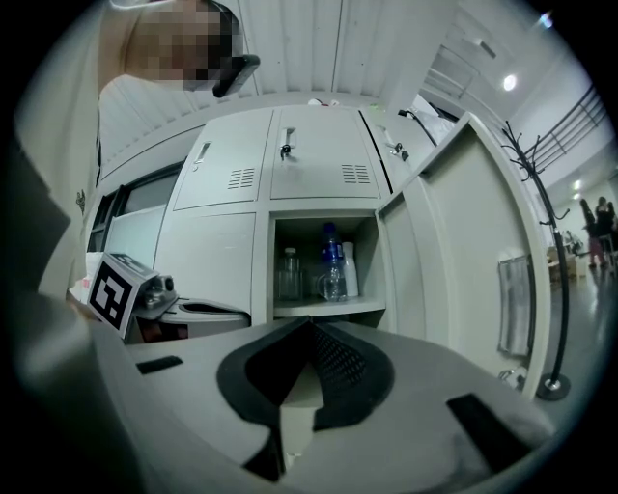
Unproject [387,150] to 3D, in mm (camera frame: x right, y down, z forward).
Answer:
(217, -264, 334)

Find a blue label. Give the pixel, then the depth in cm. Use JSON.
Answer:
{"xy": [330, 249], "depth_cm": 40.9}

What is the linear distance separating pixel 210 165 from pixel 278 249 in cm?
34.0

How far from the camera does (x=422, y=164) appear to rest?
0.161 m

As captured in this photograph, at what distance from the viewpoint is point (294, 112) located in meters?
0.407

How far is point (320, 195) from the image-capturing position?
31.7 cm

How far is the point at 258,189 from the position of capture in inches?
12.62

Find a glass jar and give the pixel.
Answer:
[289, 273]

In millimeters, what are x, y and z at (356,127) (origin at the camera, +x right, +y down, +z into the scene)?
(154, -385, 386)

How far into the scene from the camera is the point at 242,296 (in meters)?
0.260

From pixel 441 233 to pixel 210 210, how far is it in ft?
1.462

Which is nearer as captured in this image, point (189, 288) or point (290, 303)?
point (189, 288)

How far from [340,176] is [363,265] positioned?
284mm

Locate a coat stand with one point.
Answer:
[563,289]

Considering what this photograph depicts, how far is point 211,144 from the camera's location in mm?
371

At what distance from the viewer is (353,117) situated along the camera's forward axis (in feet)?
1.328

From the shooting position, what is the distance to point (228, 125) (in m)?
0.396

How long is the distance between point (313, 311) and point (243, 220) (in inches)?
9.93

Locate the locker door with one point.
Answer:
(453,251)

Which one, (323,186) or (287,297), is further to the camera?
(287,297)

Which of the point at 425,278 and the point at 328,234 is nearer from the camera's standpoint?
the point at 425,278
